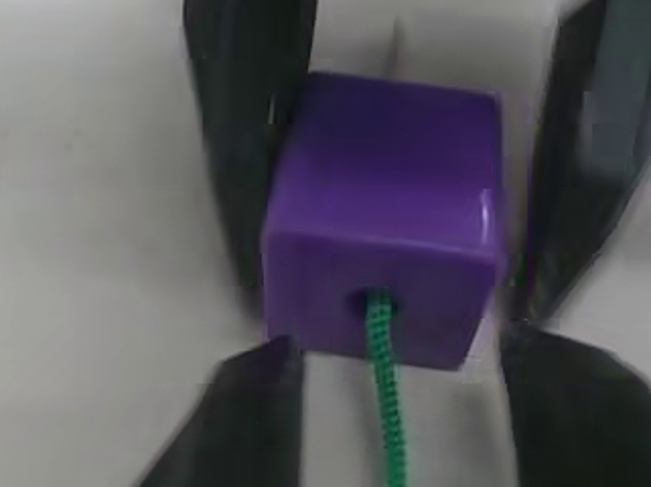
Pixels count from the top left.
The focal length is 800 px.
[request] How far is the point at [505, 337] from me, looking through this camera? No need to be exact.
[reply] 97 mm.
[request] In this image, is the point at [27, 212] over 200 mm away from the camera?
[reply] No.
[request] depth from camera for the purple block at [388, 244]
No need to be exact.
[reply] 94 mm.
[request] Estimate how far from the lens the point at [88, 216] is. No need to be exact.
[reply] 126 mm.
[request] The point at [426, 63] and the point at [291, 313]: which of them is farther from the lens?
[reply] The point at [426, 63].
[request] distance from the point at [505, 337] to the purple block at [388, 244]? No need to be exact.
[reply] 19 mm.
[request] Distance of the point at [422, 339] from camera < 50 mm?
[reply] No.
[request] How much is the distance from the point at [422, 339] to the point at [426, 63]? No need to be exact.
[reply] 60 mm.
